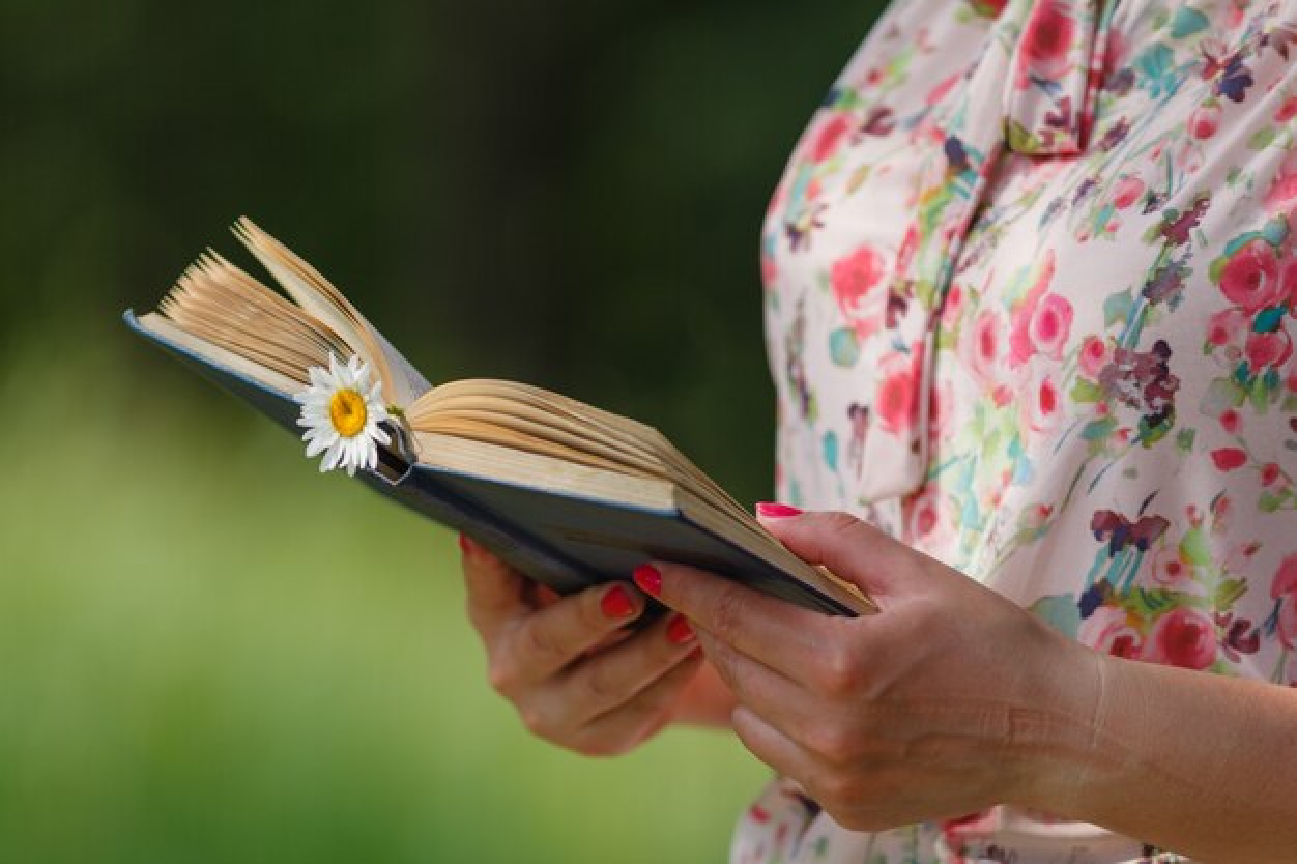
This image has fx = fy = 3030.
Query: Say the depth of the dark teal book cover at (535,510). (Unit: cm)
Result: About 97.0 centimetres
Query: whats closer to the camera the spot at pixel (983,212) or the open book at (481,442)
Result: The open book at (481,442)
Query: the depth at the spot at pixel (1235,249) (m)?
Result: About 1.023 metres
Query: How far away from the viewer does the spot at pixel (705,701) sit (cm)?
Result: About 130.8 centimetres
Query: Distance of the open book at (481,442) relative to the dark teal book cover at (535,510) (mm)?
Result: About 42 millimetres
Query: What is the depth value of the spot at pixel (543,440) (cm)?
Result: About 93.6 centimetres
